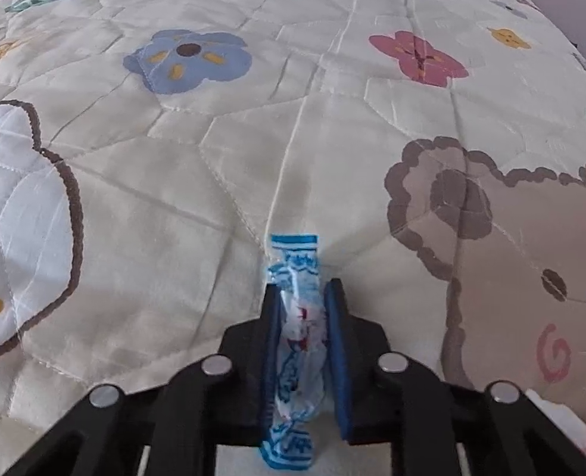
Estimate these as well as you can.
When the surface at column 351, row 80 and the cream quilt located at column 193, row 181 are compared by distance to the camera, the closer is the cream quilt located at column 193, row 181.
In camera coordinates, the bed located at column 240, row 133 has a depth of 16.6cm.
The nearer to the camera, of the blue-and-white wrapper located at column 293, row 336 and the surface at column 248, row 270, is the blue-and-white wrapper located at column 293, row 336.
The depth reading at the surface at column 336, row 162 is 16.2cm.
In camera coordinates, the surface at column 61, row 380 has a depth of 9.5cm.
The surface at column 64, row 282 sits 11.3cm from the camera.
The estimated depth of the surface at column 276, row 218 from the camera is 14.1cm.
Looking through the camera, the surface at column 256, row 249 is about 13.3cm away.
